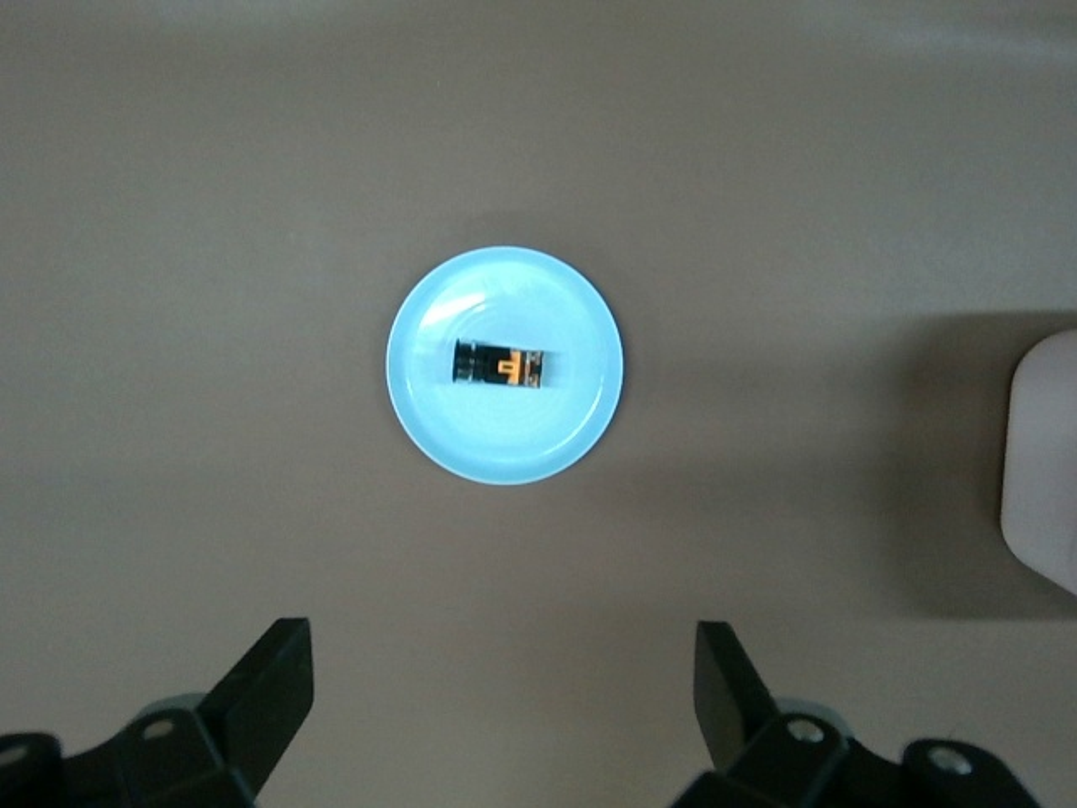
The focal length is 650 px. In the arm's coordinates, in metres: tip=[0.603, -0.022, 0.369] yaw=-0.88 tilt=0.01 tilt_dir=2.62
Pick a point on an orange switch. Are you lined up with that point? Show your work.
Orange switch: at (502, 364)
Where the gripper would land: (536, 446)
Gap right in the image ≈ -0.023 m
Gap up in the image ≈ 0.067 m
Image right, in the arm's axes = (cos(yaw), sin(yaw)) = (cos(-0.88), sin(-0.88)) = (0.637, -0.771)
Image up, in the arm's axes = (-sin(yaw), cos(yaw)) = (0.771, 0.637)
Move = gap right × image right + gap up × image up = -0.023 × (0.637, -0.771) + 0.067 × (0.771, 0.637) = (0.037, 0.060) m
Goal = tip + move = (0.603, -0.022) + (0.037, 0.060) = (0.640, 0.038) m
Length of the move = √(0.037² + 0.060²) = 0.070 m
Lined up (within 0.02 m)? 0.070 ≥ 0.02, so no
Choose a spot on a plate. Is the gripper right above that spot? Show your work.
Plate: at (440, 430)
Where the gripper would land: (536, 446)
Gap right in the image ≈ -0.077 m
Gap up in the image ≈ 0.015 m
Image right, in the arm's axes = (cos(yaw), sin(yaw)) = (cos(-0.88), sin(-0.88)) = (0.637, -0.771)
Image up, in the arm's axes = (-sin(yaw), cos(yaw)) = (0.771, 0.637)
Move = gap right × image right + gap up × image up = -0.077 × (0.637, -0.771) + 0.015 × (0.771, 0.637) = (-0.037, 0.069) m
Goal = tip + move = (0.603, -0.022) + (-0.037, 0.069) = (0.566, 0.047) m
Length of the move = √((-0.037)² + 0.069²) = 0.078 m
Lined up (within 0.02 m)? 0.078 ≥ 0.02, so no
